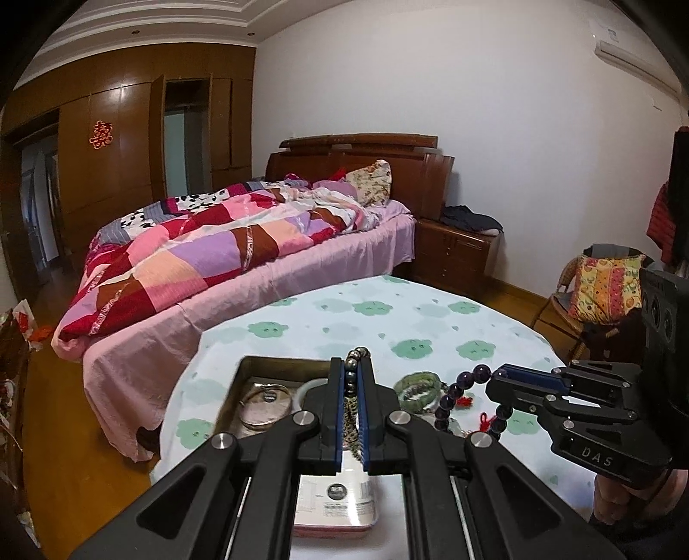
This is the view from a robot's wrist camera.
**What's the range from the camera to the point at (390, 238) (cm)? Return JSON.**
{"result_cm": 149.9}

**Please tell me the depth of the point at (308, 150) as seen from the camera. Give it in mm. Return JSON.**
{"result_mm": 2315}

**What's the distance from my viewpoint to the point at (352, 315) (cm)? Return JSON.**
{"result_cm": 46.0}

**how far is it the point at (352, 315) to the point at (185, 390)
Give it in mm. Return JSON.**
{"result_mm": 297}

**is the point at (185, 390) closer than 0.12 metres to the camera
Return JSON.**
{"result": false}

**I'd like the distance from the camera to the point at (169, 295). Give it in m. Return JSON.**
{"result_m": 0.704}

